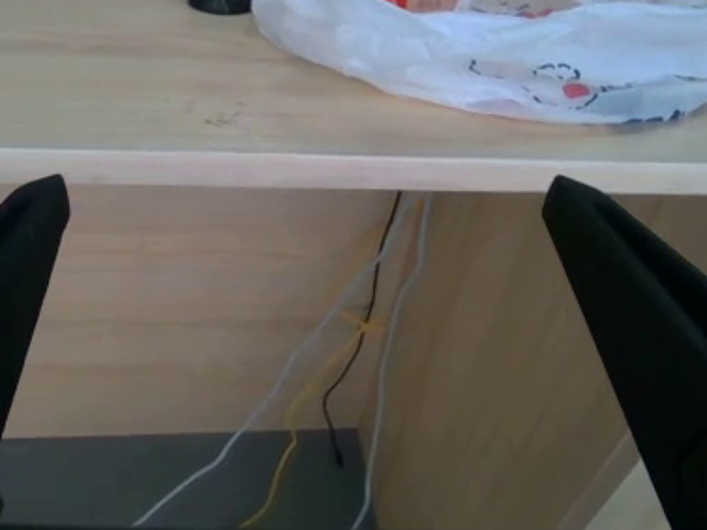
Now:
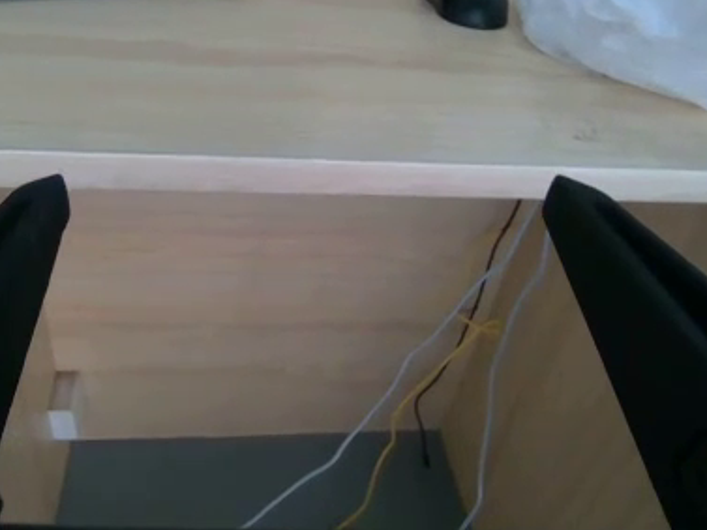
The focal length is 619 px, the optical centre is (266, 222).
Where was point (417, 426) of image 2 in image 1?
[325, 424]
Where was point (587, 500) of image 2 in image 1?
[453, 501]
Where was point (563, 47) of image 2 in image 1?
[272, 31]
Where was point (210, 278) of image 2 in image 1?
[93, 273]
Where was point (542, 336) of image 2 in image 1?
[421, 333]
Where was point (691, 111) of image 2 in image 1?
[372, 95]
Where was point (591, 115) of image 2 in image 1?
[252, 98]
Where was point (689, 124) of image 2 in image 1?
[353, 108]
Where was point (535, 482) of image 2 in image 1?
[418, 482]
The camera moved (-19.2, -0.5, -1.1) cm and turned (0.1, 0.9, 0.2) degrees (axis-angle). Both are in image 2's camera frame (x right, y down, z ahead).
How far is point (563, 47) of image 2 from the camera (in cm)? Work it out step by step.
In image 1: (272, 31)
Lens distortion: small
Corrected for the turn = (272, 31) rotated by (-0.1, -0.9, -0.2) degrees = (262, 32)
Disparity in x = 262 - 563 = -301 px
Pixels from centre = 262 - 266 = -4 px
Depth = (focal length * move right - pixels from centre * move ahead) / disparity = (619 * (-19.2) - (-4) * (-1.1)) / (-301) = (-11884.8 - 4.4) / (-301) = -11889.2 / (-301) = 39.5 cm
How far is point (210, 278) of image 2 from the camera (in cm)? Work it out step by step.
In image 1: (93, 273)
Lens distortion: small
Corrected for the turn = (93, 273) rotated by (-0.1, -0.9, -0.2) degrees = (83, 275)
Disparity in x = 83 - 210 = -127 px
Pixels from centre = 83 - 266 = -183 px
Depth = (focal length * move right - pixels from centre * move ahead) / disparity = (619 * (-19.2) - (-183) * (-1.1)) / (-127) = (-11884.8 - 201.3) / (-127) = -12086.1 / (-127) = 95.2 cm
